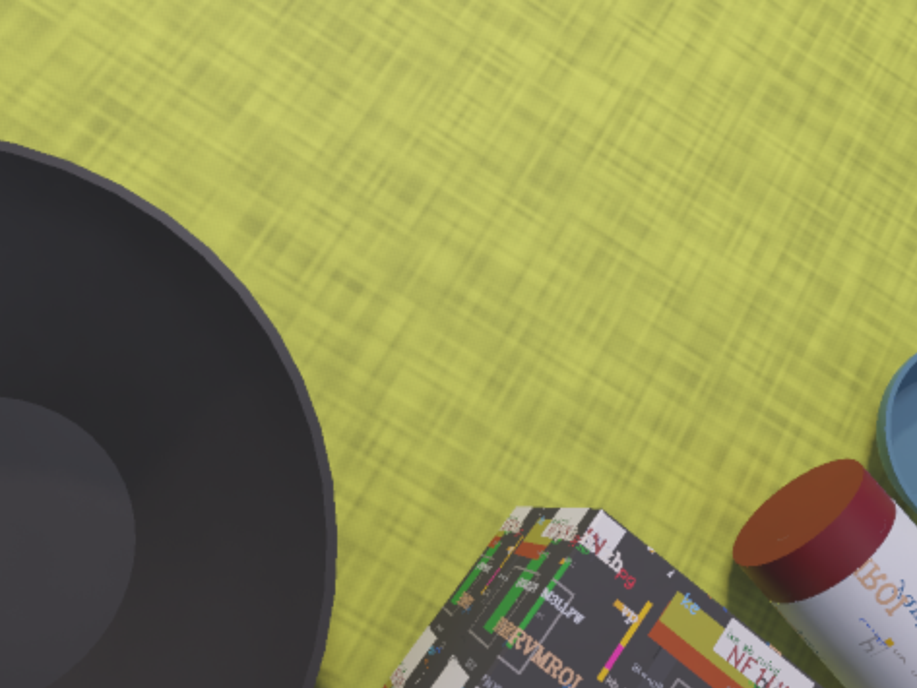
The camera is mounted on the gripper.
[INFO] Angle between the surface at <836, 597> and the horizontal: 41 degrees
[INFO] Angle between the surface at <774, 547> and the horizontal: 90 degrees
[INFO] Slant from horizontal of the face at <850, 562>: 19 degrees
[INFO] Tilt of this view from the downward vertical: 14 degrees
